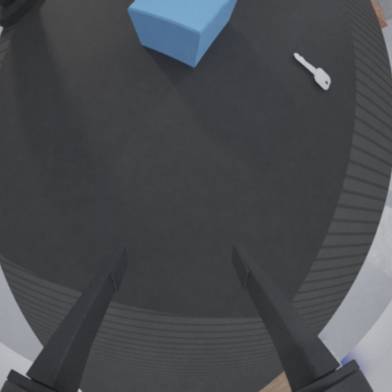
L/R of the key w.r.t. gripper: right
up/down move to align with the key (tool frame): up: 153 mm
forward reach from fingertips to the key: 34 mm
